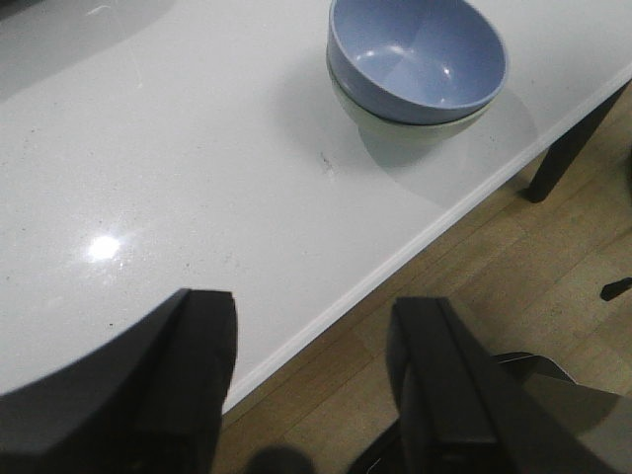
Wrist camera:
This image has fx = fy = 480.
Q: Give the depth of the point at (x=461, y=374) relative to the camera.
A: It's roughly 8.6 cm from the lens.
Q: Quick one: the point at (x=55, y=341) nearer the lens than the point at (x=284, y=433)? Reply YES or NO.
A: YES
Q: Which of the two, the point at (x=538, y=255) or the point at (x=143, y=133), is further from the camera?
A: Farther: the point at (x=538, y=255)
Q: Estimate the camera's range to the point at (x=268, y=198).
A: 37.5 cm or so.
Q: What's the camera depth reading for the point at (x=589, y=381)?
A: Around 109.1 cm.
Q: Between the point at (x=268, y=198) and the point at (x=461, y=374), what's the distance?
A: Roughly 29.9 cm in a straight line.
